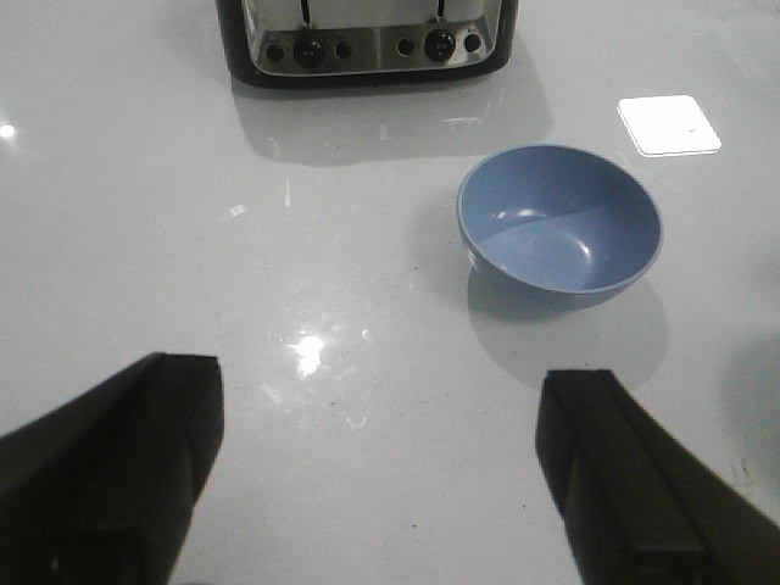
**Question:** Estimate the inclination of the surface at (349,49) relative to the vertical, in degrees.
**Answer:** 22°

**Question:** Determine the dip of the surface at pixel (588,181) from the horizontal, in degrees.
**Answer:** 69°

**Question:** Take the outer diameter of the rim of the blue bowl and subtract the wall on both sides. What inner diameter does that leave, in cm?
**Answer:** 12.9 cm

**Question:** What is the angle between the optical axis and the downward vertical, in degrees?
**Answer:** 36°

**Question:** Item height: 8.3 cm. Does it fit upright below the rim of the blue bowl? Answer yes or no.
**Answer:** no

